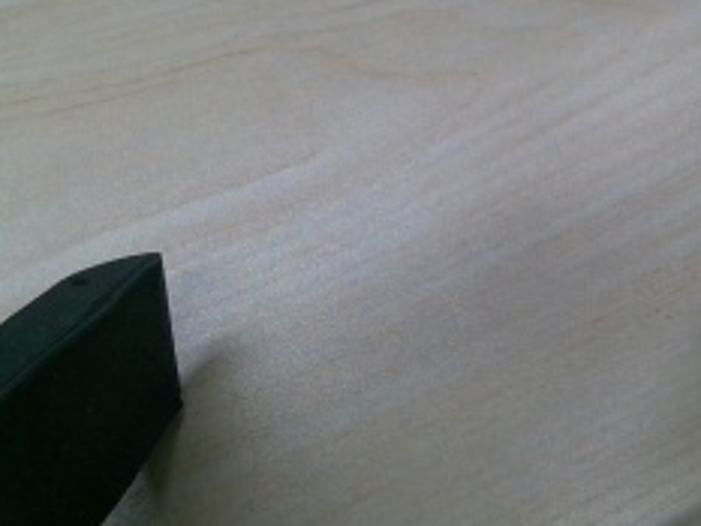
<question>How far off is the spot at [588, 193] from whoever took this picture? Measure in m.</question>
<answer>0.152 m.</answer>
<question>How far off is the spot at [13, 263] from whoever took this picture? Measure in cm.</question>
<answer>15.4 cm.</answer>
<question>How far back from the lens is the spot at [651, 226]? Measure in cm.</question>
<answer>14.7 cm.</answer>
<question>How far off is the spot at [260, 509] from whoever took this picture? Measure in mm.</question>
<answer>126 mm.</answer>
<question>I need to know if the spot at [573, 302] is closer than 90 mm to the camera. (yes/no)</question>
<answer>No.</answer>
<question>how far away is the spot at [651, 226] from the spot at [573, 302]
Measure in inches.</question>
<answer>1.1 in.</answer>
